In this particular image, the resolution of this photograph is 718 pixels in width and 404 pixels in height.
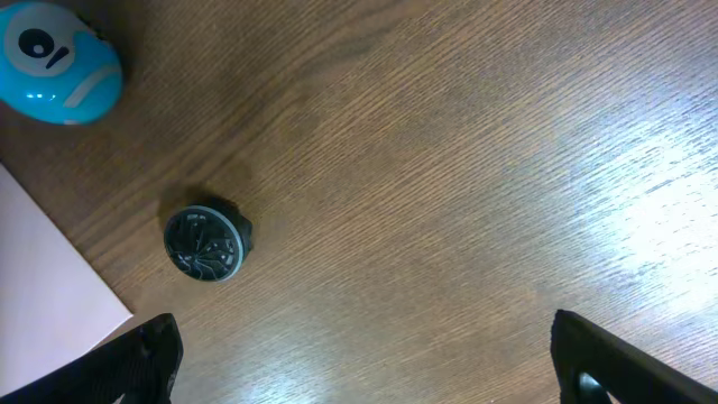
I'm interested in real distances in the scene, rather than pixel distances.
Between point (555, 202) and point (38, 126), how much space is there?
0.336 metres

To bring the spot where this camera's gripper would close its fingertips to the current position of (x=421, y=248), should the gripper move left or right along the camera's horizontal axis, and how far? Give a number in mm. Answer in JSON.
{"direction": "right", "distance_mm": 41}

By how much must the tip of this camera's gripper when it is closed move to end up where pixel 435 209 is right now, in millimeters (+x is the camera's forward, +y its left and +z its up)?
(125, -49, 30)

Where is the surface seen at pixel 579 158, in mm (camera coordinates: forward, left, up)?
(199, -123, 23)

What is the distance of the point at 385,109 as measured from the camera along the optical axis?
20.7cm

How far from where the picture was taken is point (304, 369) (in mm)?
274

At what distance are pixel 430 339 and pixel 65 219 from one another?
0.277m

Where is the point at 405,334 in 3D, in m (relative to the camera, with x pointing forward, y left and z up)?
(0.251, -0.034, -0.093)

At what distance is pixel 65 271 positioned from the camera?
0.915 ft

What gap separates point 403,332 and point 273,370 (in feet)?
0.355

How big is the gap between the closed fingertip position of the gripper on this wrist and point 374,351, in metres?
0.181

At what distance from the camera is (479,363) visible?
0.249 meters

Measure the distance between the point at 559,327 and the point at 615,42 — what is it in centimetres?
16.4

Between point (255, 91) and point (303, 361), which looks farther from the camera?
point (303, 361)

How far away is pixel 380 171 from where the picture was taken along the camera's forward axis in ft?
0.716

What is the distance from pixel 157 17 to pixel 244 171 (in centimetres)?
10.1

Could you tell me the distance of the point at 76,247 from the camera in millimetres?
271

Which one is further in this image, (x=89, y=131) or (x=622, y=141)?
(x=89, y=131)

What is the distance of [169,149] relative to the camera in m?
0.235

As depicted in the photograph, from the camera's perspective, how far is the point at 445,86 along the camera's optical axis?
198mm

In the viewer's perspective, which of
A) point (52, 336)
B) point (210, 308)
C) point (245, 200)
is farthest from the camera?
point (52, 336)

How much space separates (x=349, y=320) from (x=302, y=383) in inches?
2.83

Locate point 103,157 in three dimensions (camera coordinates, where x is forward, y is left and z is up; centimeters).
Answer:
(24.4, 17.0, 2.9)

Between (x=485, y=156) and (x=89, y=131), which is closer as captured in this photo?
(x=485, y=156)

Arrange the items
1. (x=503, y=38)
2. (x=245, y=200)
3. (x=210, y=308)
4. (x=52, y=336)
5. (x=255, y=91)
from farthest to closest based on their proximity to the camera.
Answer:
(x=52, y=336) > (x=210, y=308) > (x=245, y=200) > (x=255, y=91) > (x=503, y=38)

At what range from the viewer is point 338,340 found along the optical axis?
261 mm

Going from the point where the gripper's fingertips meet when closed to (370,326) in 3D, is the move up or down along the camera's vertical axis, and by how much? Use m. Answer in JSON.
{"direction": "down", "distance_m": 0.052}
